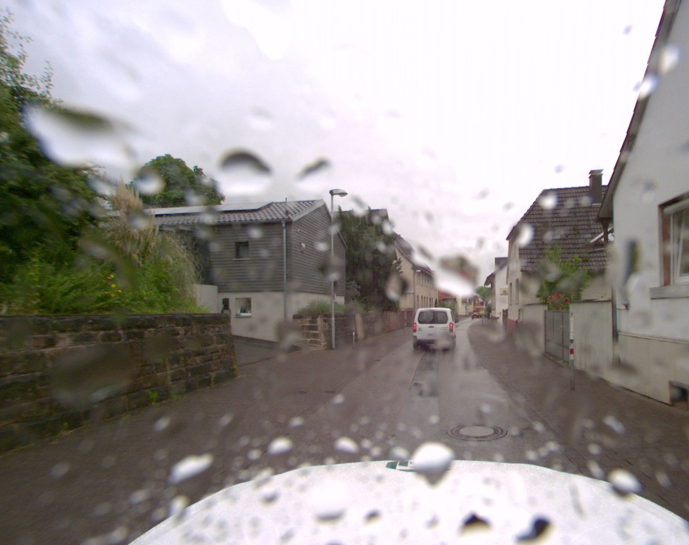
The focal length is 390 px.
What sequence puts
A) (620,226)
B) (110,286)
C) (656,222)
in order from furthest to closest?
(110,286), (620,226), (656,222)

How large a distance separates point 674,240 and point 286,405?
6.78m

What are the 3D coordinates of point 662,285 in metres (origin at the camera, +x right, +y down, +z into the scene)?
(4.87, 0.17, 5.25)

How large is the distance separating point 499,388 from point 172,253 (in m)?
7.95

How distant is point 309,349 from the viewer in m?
15.8

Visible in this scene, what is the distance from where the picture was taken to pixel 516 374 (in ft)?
28.8

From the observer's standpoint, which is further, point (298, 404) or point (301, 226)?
point (301, 226)

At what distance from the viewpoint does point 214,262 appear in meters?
17.5

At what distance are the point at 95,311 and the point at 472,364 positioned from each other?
356 inches

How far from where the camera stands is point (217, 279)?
57.6 feet

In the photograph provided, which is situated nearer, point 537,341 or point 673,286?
point 673,286

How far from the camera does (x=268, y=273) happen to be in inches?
664

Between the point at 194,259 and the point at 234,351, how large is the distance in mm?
2609

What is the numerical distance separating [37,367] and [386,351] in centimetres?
1159

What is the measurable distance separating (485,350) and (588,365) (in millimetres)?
6792

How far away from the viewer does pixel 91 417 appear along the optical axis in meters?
5.63

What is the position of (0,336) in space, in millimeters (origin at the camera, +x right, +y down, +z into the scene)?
(-3632, 715, 4895)

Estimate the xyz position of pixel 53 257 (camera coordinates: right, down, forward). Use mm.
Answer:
(-4289, -161, 6824)

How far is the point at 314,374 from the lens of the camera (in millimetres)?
9695

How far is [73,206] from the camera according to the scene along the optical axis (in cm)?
714

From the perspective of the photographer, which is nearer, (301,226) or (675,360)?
(675,360)

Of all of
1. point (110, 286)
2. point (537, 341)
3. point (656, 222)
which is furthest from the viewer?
point (537, 341)

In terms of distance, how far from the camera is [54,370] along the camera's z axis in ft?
17.4
